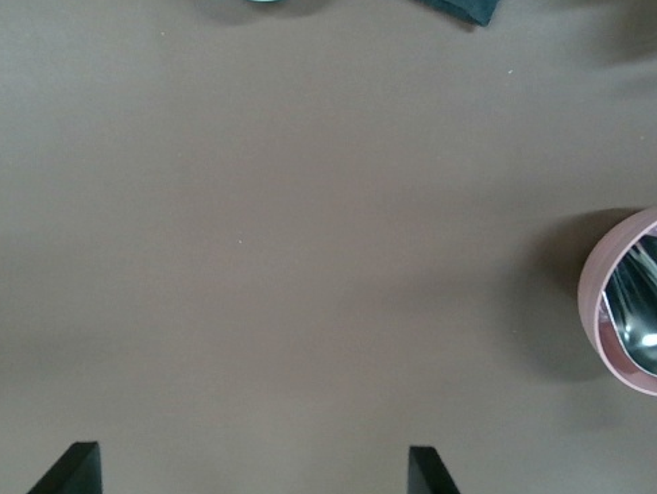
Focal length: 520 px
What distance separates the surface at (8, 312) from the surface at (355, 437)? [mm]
419 mm
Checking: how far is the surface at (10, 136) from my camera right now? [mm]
495 mm
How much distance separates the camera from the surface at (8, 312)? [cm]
54.3 cm
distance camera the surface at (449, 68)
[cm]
51.4 cm
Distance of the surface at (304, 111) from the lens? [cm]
51.3 cm
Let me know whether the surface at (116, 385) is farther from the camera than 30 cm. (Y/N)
Y
